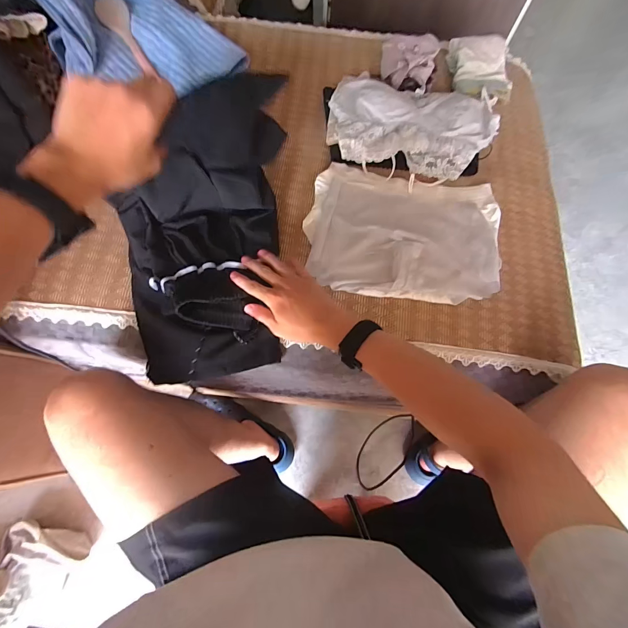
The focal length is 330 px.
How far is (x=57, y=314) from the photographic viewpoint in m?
0.533

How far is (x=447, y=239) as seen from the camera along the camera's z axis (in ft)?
1.899

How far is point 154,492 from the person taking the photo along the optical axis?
40.1cm

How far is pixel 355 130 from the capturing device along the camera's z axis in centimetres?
58.5

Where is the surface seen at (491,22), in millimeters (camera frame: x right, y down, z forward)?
(579, -951, 1079)

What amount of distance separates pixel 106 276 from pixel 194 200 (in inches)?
7.72

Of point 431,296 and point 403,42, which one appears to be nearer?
point 431,296

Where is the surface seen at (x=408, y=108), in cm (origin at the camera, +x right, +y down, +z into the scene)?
(17.2, -37.2, 59.9)

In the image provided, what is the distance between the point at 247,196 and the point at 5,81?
48.9 centimetres

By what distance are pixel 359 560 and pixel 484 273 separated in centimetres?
46.5

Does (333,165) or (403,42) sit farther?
(403,42)

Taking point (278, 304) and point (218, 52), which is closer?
point (278, 304)

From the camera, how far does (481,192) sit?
2.053 feet

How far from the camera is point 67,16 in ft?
2.052

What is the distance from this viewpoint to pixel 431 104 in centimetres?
62.2

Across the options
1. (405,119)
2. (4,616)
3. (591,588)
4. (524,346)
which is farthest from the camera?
(4,616)

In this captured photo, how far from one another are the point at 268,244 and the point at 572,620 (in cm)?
50.4

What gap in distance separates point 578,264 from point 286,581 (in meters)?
1.284

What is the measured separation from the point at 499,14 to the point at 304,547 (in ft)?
5.005

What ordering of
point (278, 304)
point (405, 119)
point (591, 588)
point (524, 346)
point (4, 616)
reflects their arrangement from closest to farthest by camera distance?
1. point (591, 588)
2. point (278, 304)
3. point (524, 346)
4. point (405, 119)
5. point (4, 616)

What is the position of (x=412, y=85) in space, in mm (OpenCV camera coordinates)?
(204, -475, 686)

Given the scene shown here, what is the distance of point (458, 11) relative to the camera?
41.34 inches

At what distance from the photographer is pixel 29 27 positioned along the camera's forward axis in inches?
24.28
